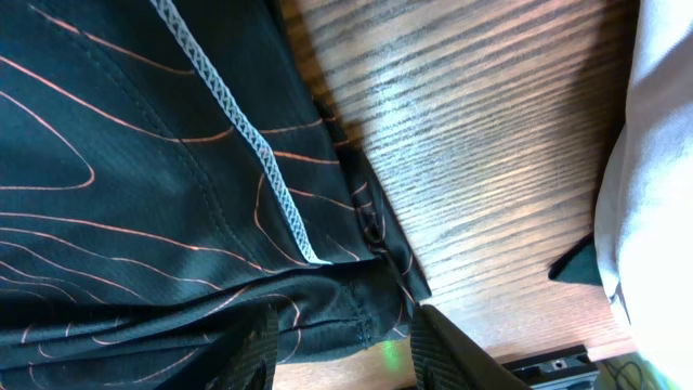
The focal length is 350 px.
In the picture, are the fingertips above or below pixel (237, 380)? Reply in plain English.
The fingertips appear above pixel (237, 380) in the picture.
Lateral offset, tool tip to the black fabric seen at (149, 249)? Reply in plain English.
Taken left-right from the claw, the black fabric seen at (149, 249) is located 0.062 m to the left.
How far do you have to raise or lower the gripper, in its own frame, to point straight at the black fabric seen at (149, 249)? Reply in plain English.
The TCP, moving up or down in the tool frame to center on the black fabric seen at (149, 249), needs to go 0.008 m up.
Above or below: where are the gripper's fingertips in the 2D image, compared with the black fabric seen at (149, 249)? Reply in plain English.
The gripper's fingertips appear below the black fabric seen at (149, 249) in the 2D image.
